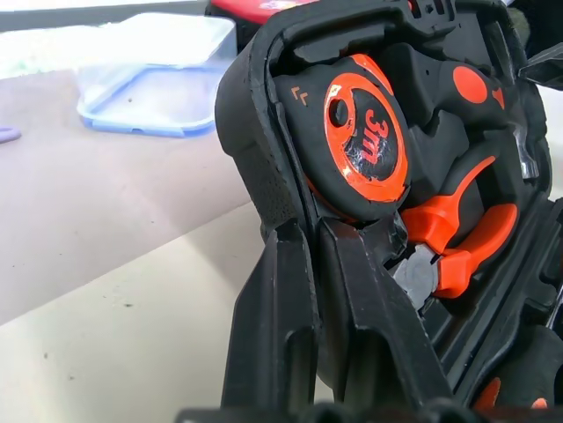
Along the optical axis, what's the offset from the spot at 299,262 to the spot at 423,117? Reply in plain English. It's 7.0 cm deeper.
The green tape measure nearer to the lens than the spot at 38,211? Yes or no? The camera can't see the green tape measure from here.
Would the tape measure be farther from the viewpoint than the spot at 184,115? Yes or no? no
